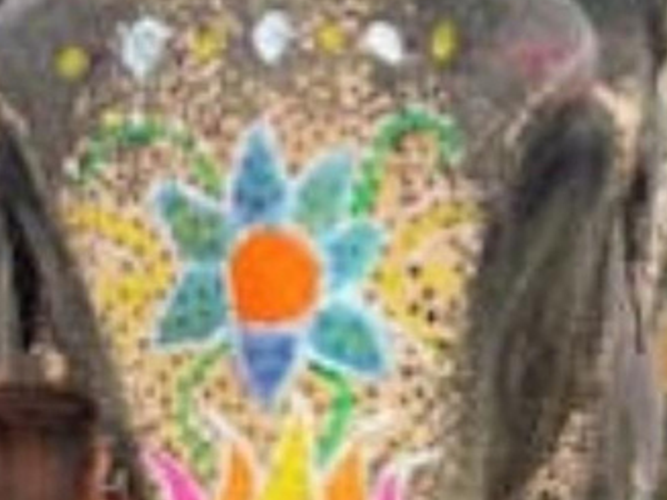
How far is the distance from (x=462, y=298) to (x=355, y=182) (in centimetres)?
13

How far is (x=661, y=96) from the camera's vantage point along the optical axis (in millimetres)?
3319

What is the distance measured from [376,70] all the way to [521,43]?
149 mm

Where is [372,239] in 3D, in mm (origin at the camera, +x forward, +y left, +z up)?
(2490, -30, 8)

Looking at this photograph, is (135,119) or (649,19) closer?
(135,119)

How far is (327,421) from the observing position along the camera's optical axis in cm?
244

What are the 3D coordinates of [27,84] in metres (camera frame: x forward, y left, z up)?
(2.63, 0.25, 0.14)

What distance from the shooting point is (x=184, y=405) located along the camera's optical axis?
246 cm

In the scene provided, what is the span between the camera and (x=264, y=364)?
2.45 metres

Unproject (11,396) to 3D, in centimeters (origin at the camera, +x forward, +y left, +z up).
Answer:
(264, 26, -12)

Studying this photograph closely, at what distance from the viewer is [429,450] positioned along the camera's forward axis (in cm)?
249

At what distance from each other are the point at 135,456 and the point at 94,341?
0.12 metres

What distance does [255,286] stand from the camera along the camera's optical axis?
8.06 feet

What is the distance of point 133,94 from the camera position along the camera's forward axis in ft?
8.41

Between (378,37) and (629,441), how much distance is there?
88 cm

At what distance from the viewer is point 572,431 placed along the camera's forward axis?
117 inches

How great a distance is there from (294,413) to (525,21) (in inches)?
16.7

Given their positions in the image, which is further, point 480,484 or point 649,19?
point 649,19

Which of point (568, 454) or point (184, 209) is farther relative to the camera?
point (568, 454)

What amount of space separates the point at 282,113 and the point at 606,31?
536 mm

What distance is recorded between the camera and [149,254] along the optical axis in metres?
2.51
